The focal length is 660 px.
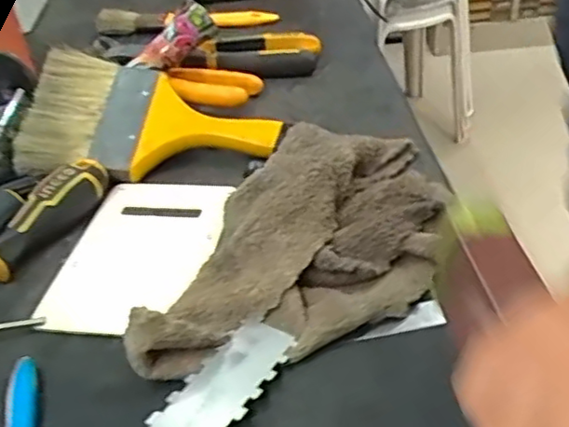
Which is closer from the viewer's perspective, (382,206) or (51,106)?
(382,206)

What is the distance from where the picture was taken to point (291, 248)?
369 mm

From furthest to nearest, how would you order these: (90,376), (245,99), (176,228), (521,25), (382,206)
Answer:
(521,25), (245,99), (176,228), (382,206), (90,376)

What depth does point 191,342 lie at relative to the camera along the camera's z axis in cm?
33.4

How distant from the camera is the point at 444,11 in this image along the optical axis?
5.297 ft

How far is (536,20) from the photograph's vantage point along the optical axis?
7.195 feet

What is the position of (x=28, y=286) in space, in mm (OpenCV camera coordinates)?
(-165, 47, 426)

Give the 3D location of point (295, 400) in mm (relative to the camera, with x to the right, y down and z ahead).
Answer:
(6, 92, 325)

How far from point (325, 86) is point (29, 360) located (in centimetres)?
35.1

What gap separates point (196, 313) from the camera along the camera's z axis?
0.356m

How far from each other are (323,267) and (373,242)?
0.034 m

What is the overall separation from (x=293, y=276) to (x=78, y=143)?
22.2 cm

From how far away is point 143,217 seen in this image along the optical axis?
0.452m

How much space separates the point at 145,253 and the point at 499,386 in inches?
10.86

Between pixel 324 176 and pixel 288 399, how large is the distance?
136mm

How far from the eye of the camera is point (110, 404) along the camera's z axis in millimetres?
334

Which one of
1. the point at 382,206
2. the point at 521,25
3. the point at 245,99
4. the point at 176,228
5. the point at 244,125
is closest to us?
the point at 382,206

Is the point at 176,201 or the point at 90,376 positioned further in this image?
the point at 176,201

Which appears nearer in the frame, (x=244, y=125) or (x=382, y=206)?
(x=382, y=206)

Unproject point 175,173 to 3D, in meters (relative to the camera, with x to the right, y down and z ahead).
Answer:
(-0.080, -0.029, 0.488)

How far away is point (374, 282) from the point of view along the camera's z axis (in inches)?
14.68

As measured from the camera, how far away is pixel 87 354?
365 mm

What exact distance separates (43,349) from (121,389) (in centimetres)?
6.1
